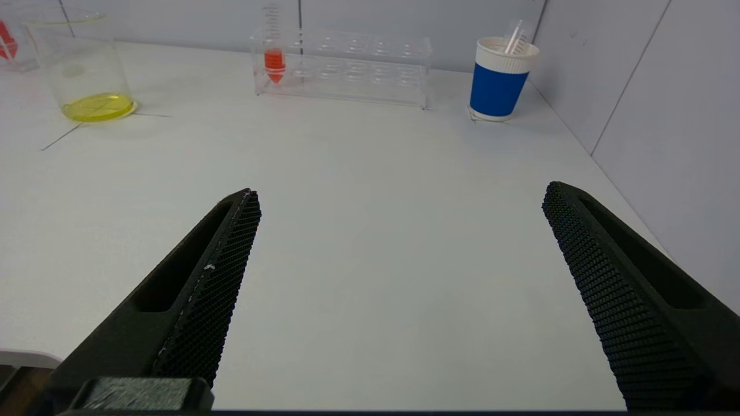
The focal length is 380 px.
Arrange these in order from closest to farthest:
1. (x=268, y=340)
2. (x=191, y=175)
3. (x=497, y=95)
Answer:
(x=268, y=340), (x=191, y=175), (x=497, y=95)

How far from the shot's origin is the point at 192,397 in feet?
0.20

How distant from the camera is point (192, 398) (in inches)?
2.37

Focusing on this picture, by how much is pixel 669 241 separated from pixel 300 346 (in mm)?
322

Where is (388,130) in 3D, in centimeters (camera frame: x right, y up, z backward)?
(2.0, 10.1, -46.2)

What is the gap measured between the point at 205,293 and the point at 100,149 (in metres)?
0.39

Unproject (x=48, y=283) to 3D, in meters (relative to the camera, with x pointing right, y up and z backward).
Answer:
(-0.220, -0.048, -0.253)

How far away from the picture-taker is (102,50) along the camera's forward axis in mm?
401

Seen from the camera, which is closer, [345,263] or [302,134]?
[345,263]

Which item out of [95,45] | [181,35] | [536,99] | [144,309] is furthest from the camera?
[181,35]

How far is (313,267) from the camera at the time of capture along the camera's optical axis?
28.2 centimetres

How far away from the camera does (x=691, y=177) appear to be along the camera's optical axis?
0.999 feet

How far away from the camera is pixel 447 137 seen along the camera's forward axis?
46.0 centimetres

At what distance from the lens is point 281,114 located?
47.4 cm

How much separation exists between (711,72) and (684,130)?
0.05 meters

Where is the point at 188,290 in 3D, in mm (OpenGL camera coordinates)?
(-41, -17, -83)

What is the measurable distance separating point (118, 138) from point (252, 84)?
20.3cm

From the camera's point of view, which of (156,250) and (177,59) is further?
(177,59)

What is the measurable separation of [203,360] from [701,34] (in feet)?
1.38

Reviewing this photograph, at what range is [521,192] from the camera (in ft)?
1.25

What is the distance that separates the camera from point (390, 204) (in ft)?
1.15

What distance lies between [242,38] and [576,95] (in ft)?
1.77

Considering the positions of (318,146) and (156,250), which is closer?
(156,250)
